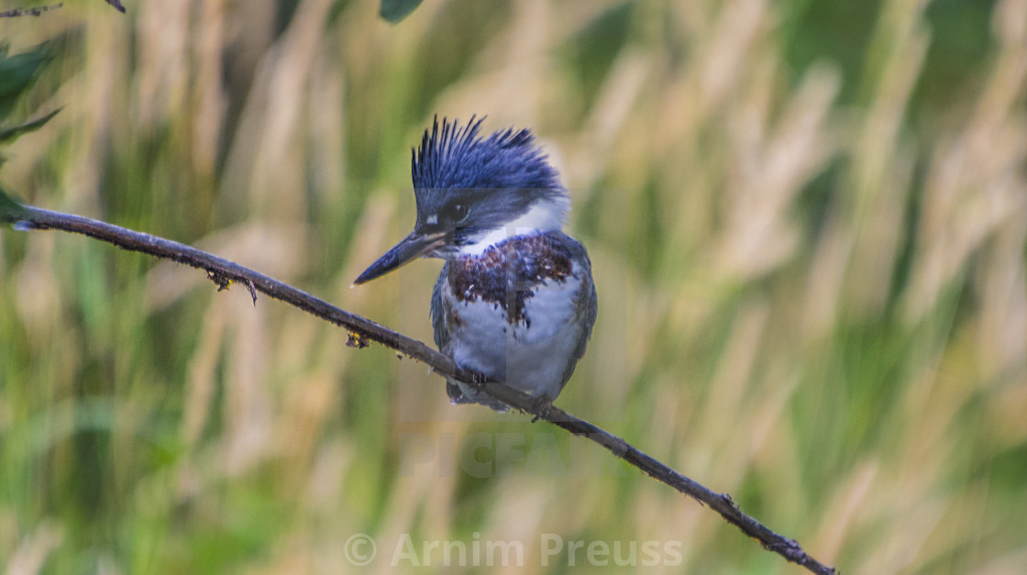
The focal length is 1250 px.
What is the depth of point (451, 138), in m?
0.584
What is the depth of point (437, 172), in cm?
59.2
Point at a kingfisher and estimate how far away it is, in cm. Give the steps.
Pixel: (498, 259)
Edges: (457, 120), (544, 403)
Size in pixels = sqrt((544 - 457)^2 + (403 - 120)^2) = 296 px
Real size: about 14.5 cm
Distance = focal length * real size / size in pixels = 1250 * 14.5 / 296 = 61.2 cm
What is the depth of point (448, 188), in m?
0.594
